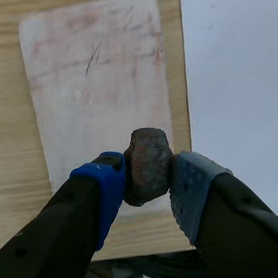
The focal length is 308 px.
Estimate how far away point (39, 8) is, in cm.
14.4
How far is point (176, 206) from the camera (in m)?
0.139
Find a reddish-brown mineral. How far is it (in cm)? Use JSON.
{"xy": [149, 164], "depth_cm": 13.4}
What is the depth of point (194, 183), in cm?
12.0
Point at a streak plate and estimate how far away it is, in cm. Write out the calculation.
Location: (97, 85)
Opposite edges: (33, 104), (165, 79)
Size in the image = √((165 − 33)² + (104 − 79)²) = 134 px
True size ≈ 6.4 cm
Distance = focal length × true size / size in the image = 308 × 6.4 / 134 = 14.7 cm
